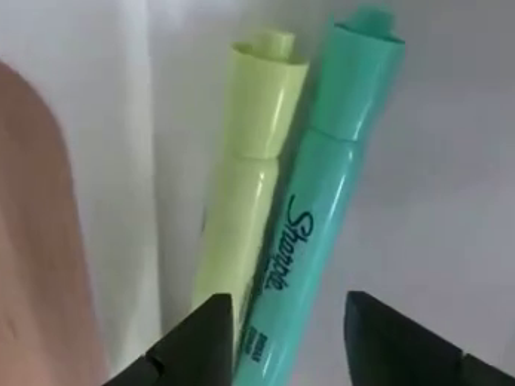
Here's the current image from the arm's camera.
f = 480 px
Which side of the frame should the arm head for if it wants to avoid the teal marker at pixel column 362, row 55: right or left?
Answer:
Left
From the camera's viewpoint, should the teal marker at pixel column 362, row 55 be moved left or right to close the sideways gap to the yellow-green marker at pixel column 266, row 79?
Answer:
Left
